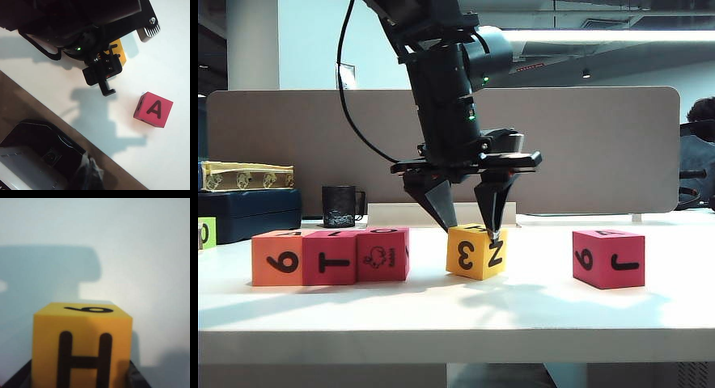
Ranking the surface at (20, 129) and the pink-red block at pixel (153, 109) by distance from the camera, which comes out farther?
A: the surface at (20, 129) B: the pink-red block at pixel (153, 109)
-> A
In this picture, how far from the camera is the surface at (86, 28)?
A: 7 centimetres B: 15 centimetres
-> B
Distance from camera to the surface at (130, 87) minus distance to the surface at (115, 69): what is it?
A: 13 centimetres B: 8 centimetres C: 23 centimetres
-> A
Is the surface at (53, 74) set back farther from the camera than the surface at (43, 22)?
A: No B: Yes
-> B
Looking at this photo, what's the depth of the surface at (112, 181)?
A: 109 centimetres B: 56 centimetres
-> A
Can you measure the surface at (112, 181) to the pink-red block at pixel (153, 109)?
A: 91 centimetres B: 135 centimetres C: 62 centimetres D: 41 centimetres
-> A
